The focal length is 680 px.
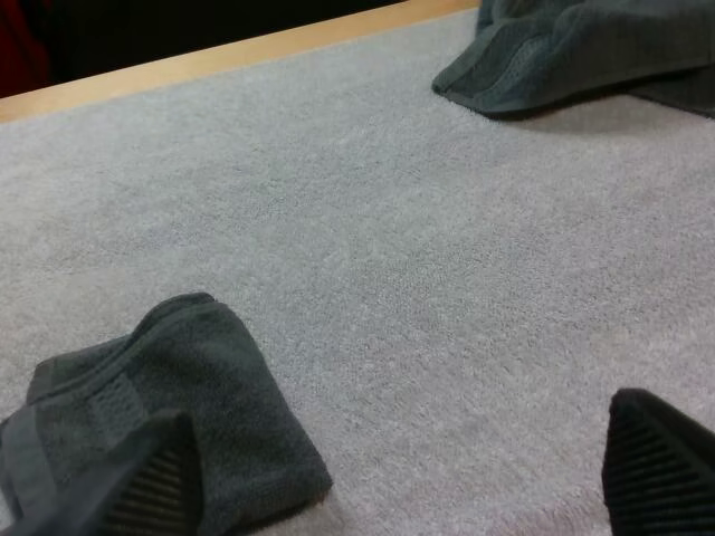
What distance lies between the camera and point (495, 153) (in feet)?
1.736

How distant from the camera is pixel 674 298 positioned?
1.358 ft

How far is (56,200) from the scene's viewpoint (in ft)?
1.769

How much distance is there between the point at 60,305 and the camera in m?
0.459

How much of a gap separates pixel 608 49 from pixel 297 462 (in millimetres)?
400

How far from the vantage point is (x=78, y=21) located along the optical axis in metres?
1.004

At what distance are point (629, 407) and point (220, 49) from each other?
0.680 m

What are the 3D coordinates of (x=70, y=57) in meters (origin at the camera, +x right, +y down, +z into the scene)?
(-0.459, -0.340, 1.044)

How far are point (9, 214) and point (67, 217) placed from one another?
4.9cm

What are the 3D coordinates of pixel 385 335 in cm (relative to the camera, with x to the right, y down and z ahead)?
(0.8, 3.4, 41.5)

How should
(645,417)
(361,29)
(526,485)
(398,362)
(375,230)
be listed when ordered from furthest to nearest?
(361,29), (375,230), (398,362), (526,485), (645,417)

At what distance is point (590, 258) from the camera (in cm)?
44.3

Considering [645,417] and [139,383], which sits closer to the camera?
[645,417]

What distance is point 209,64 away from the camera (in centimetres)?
67.5

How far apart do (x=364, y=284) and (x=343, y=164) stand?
133mm

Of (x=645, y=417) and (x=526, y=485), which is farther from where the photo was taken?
(x=526, y=485)

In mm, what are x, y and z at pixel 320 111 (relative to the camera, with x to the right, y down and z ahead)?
(-46, -148, 594)

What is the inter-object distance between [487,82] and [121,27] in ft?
2.189

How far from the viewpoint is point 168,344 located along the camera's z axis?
38.6 centimetres

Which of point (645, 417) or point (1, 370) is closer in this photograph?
point (645, 417)

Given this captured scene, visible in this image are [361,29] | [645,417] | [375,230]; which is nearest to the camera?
[645,417]

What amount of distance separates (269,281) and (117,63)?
747 millimetres

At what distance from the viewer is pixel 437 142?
0.546 meters
